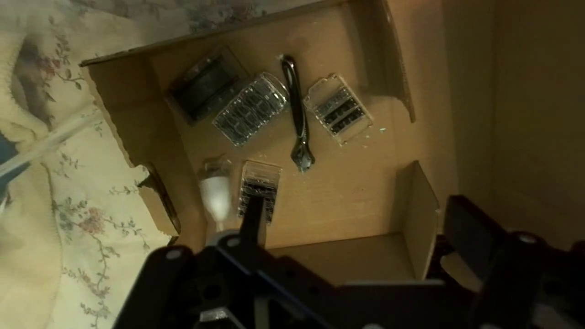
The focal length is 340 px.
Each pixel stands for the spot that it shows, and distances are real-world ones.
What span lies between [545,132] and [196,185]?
0.355 metres

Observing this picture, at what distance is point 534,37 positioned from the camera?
265 mm

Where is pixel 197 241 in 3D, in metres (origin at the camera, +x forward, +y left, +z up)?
(0.388, 0.113, -0.086)

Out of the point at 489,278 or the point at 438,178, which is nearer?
the point at 489,278

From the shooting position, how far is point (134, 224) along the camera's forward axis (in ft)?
1.469

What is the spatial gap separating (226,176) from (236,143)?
0.137 feet

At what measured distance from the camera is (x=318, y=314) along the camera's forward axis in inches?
2.98

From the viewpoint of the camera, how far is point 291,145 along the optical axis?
382mm

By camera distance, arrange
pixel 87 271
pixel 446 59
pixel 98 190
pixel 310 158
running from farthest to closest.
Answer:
pixel 87 271
pixel 98 190
pixel 310 158
pixel 446 59

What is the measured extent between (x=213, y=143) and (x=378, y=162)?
0.627ft

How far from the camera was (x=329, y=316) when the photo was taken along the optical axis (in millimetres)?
74

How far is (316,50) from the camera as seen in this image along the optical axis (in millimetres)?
337

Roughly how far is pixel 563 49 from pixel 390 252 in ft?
0.836

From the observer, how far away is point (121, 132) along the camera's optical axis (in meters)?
0.296

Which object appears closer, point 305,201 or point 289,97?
point 289,97

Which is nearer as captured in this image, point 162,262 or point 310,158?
point 162,262

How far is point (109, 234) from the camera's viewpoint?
0.461 meters

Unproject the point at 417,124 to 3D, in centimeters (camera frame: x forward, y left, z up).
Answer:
(35.6, -13.1, 4.5)

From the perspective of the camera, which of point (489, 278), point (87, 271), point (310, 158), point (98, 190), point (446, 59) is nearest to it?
point (489, 278)

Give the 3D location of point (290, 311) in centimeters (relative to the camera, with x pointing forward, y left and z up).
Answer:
(8.4, 0.1, -3.6)

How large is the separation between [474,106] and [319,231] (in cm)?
22.5

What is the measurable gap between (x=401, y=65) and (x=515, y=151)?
0.151 metres

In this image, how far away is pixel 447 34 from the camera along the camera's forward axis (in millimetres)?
320
